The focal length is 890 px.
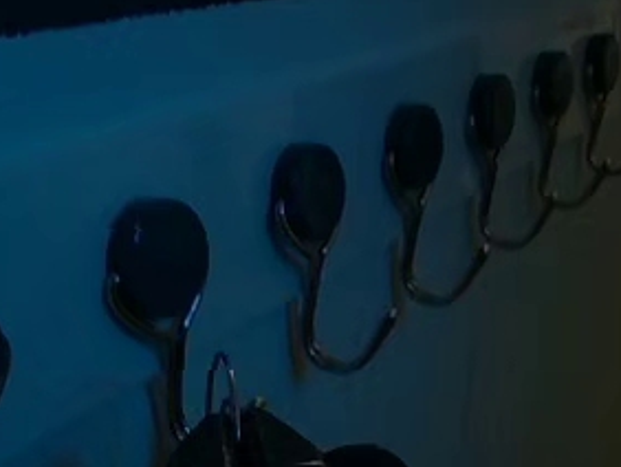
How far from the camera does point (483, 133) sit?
26.2 cm

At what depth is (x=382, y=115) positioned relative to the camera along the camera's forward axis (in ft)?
0.719

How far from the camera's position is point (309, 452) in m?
0.096

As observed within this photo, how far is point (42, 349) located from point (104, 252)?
0.065 feet

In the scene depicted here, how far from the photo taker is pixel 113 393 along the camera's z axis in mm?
145

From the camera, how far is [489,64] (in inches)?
10.59

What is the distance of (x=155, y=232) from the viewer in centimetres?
14.9

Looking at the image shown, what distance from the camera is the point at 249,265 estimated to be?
177mm

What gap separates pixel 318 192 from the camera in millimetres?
189

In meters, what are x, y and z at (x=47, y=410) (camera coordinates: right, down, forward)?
(-0.041, 0.028, 0.132)

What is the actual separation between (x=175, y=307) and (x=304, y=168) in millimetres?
48

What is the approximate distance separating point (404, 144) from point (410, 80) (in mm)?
18

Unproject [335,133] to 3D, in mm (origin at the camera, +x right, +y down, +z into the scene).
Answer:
(5, -22, 202)

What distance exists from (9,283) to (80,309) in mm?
15

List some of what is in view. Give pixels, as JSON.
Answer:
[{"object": "key ring", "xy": [219, 386]}]
